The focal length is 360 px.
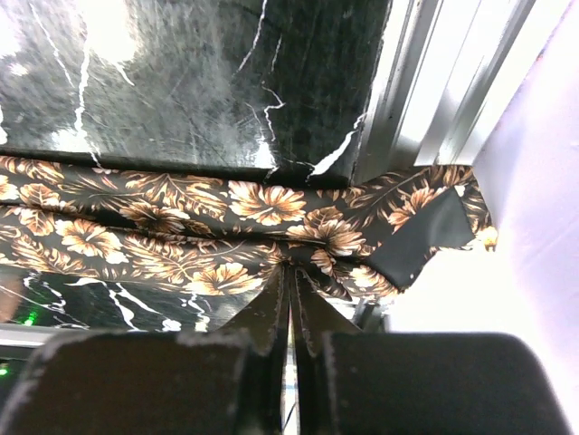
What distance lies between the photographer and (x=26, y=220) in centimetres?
12.7

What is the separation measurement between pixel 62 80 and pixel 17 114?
2.2cm

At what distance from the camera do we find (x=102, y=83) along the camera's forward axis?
89 mm

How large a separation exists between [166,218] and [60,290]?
12.0 centimetres

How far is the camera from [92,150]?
4.25 inches

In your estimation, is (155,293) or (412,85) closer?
(412,85)

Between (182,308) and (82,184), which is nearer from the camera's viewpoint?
(82,184)

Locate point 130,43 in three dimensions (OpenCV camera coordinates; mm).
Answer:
(-37, -40, 80)

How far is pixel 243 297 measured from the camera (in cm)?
18.4

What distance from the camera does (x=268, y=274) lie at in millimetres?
133

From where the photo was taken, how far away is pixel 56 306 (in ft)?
0.72

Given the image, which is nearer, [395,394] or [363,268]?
[395,394]

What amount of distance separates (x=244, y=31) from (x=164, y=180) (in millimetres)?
55

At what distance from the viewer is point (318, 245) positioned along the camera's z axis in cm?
12.7

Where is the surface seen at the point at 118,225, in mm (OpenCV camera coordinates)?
(-65, 1, 131)

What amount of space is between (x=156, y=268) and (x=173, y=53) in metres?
0.08

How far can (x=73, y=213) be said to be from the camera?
0.419 feet

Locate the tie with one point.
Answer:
(182, 227)
